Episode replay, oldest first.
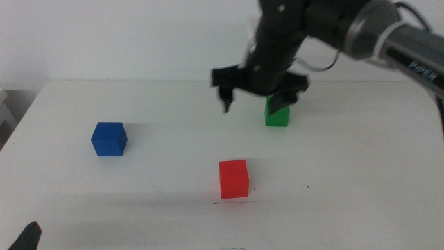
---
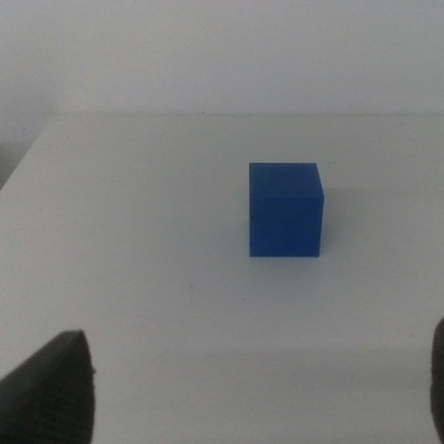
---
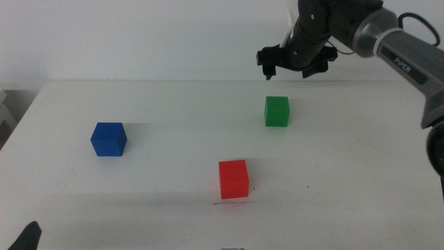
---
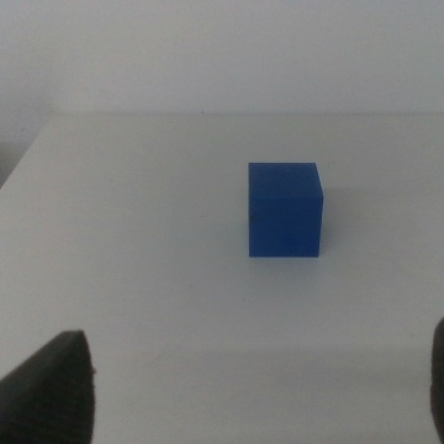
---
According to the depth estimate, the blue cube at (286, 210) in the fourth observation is 0.372 meters from the camera.
